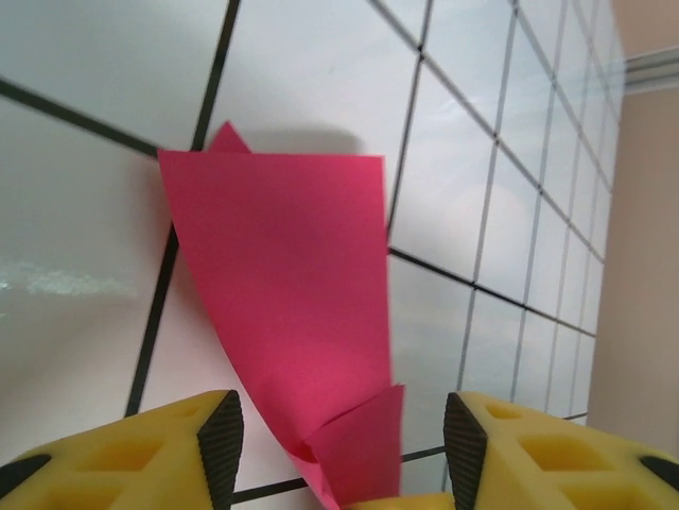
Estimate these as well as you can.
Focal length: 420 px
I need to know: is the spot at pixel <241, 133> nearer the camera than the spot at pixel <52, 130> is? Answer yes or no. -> No.
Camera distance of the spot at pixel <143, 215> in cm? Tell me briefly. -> Close to 11.3 cm.
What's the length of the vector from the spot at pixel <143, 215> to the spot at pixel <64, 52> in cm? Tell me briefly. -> Approximately 4.1 cm.
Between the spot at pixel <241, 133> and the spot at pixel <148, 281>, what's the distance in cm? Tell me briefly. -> Roughly 5.4 cm in a straight line.
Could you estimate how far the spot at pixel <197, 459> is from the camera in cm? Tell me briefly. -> Estimated at 6.8 cm.
